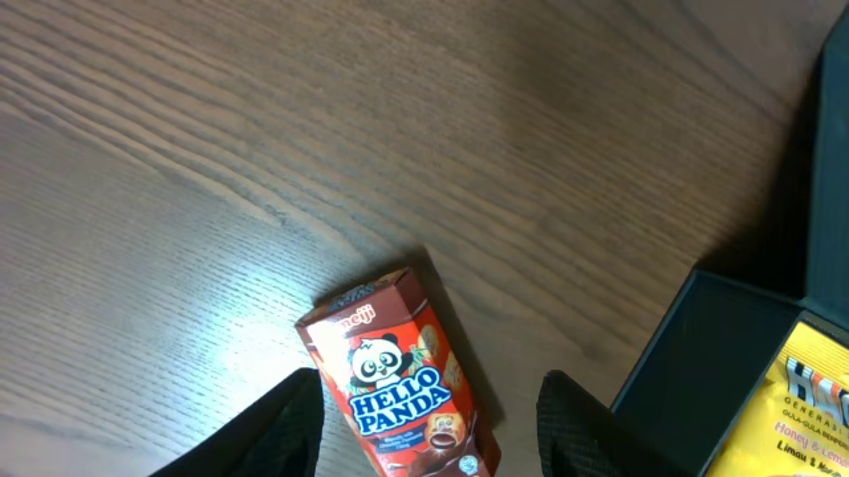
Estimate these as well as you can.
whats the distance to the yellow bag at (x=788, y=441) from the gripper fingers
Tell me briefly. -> Distance from the fingertips to the yellow bag: 243 mm.
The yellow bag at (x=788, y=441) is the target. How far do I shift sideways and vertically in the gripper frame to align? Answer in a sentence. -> Aligning the claw with the yellow bag at (x=788, y=441) in the gripper's frame takes 191 mm to the right and 123 mm down.
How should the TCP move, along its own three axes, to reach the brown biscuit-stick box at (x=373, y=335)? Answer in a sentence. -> Measured from the fingertips in the gripper frame, the brown biscuit-stick box at (x=373, y=335) lies 30 mm to the left, 85 mm down and 125 mm forward.
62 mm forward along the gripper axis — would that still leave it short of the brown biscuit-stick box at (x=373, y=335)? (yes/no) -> Yes
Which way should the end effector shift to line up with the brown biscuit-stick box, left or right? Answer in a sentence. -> To center on the brown biscuit-stick box, the arm must translate left.
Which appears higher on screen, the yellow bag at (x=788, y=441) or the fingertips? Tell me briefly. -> The fingertips are higher in the frame.
